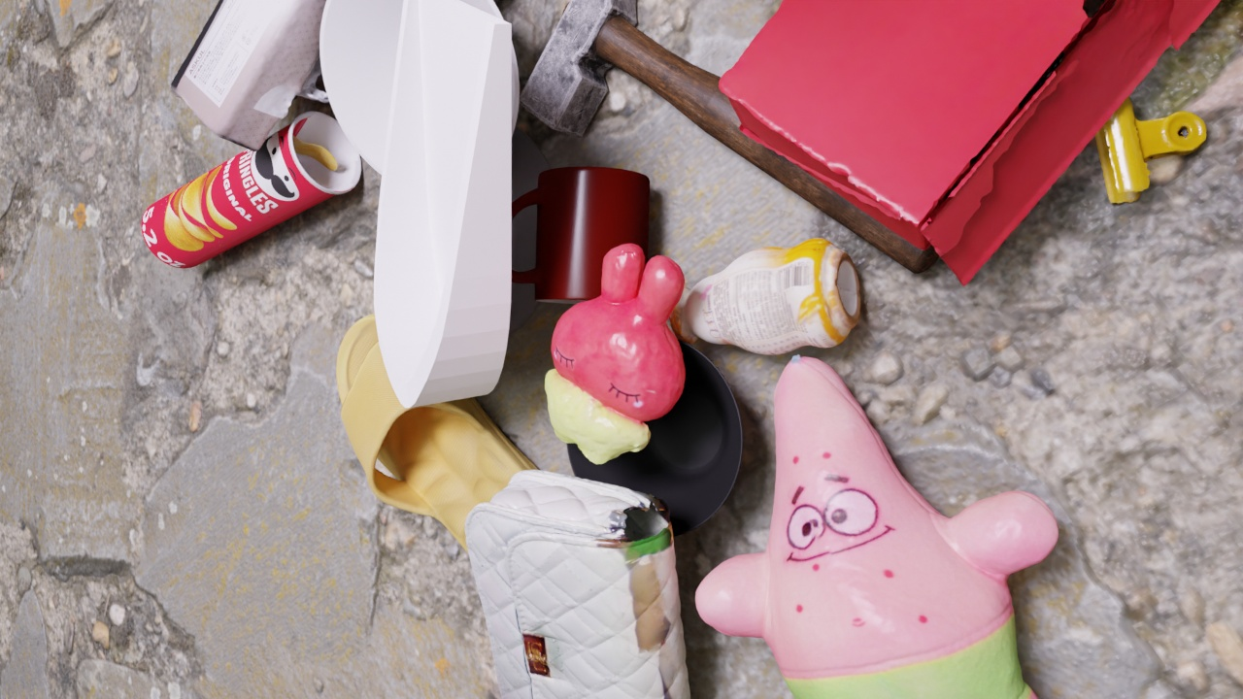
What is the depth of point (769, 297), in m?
0.495
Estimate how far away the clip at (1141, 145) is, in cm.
44.1
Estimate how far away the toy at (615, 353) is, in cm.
52.5
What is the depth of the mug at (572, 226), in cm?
57.6
